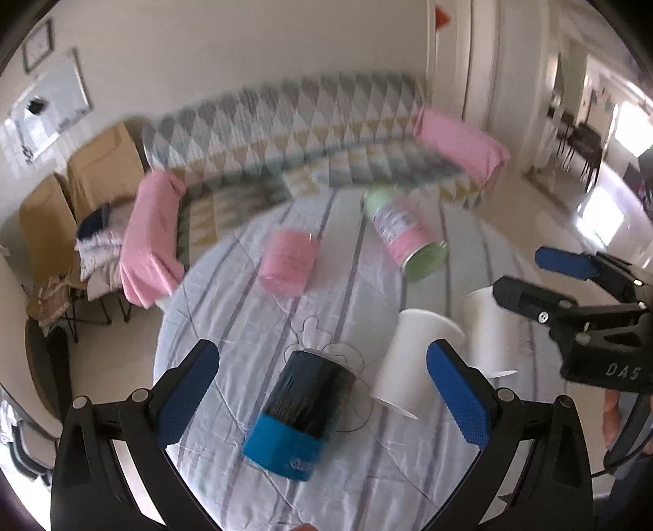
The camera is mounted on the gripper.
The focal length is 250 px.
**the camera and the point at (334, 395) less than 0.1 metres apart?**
no

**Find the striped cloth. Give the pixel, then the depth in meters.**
(229, 310), 0.299 metres

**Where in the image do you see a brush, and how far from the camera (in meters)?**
I don't see any brush in this image.

